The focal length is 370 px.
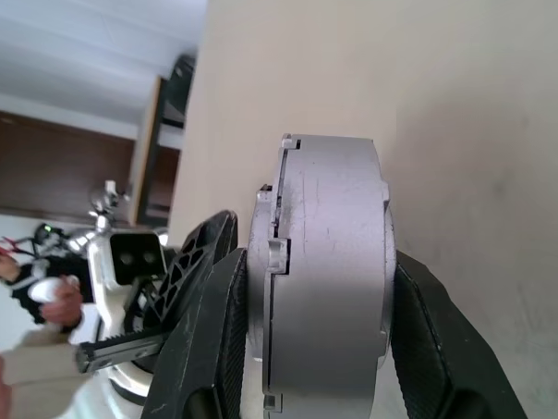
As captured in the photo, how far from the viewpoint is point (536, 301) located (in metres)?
0.096

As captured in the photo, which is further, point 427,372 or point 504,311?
point 504,311

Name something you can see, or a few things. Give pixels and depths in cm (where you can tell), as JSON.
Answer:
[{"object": "housing", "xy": [329, 279], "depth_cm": 7.6}, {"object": "lid", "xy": [264, 289], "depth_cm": 7.7}, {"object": "person", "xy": [29, 354]}]

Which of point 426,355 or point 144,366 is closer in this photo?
point 426,355

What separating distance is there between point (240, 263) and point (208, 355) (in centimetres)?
2.8

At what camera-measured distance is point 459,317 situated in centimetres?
6.8

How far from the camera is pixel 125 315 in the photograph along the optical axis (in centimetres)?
19.5

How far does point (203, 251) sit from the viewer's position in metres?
0.163

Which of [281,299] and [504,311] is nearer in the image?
[281,299]

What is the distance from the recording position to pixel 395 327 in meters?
0.084

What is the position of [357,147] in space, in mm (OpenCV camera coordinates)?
(21, -16, 97)

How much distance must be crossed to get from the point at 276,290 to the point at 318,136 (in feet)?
0.154

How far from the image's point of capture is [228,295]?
0.074 meters

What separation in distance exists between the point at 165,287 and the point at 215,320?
121 mm

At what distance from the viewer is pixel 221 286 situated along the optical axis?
7.8 centimetres

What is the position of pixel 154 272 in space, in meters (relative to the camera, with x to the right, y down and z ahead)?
(-0.079, 0.040, 0.231)

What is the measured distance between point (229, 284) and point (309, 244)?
1.9 centimetres

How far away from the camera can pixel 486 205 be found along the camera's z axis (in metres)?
0.110
